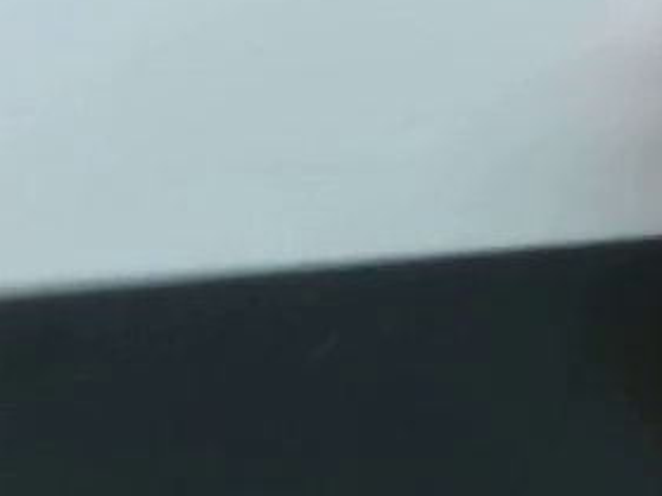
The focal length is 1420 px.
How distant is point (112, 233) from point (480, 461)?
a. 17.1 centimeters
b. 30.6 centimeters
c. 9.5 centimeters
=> a
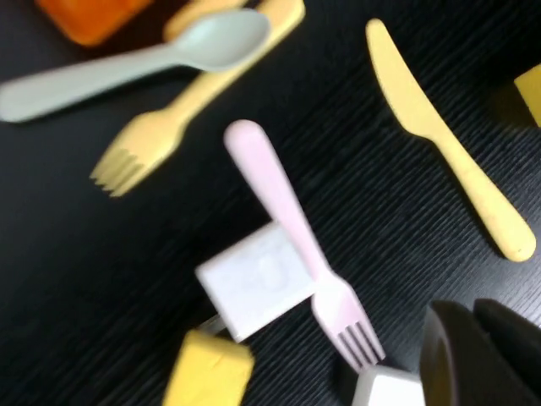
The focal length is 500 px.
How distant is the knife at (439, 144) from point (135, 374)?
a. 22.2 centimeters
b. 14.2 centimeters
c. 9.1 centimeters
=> a
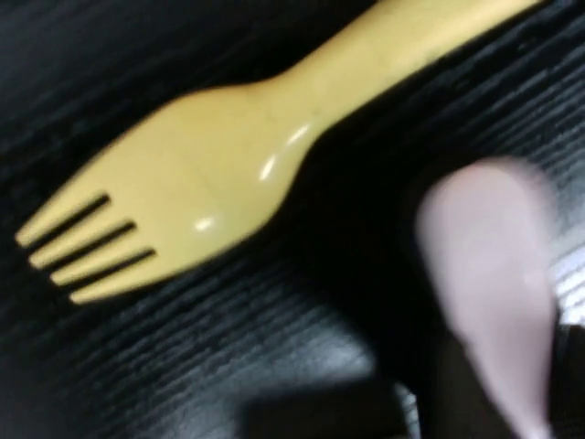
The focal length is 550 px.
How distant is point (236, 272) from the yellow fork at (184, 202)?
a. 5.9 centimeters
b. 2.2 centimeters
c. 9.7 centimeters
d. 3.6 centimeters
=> b
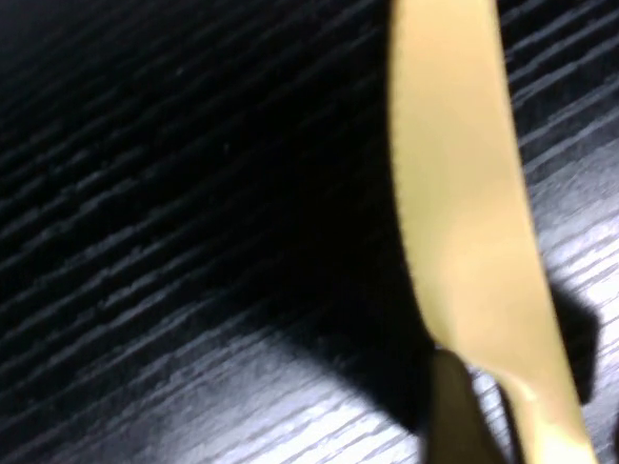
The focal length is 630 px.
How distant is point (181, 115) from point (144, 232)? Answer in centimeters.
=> 2.0 centimeters
